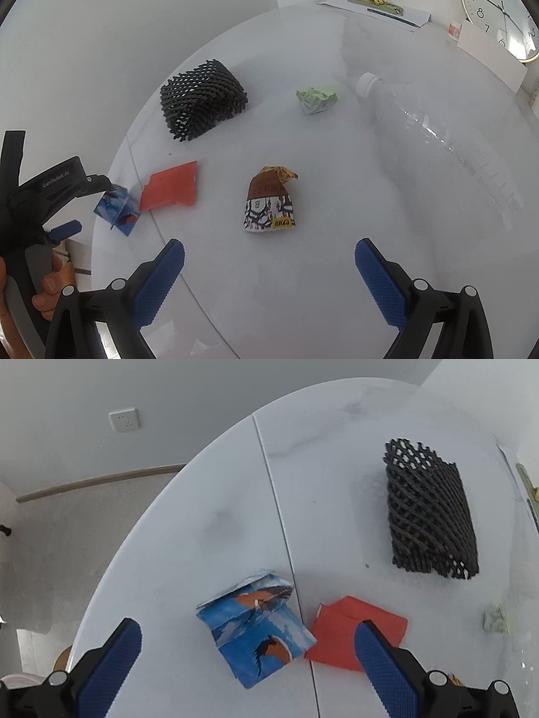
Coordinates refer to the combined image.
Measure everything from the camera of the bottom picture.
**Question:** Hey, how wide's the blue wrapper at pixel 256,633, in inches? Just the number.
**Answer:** 1.9

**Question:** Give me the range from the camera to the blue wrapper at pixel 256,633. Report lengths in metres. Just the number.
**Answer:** 0.144

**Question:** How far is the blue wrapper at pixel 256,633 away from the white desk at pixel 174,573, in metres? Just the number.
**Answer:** 0.066

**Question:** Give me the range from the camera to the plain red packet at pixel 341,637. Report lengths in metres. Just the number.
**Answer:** 0.162

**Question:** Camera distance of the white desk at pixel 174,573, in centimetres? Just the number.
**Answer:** 16.9

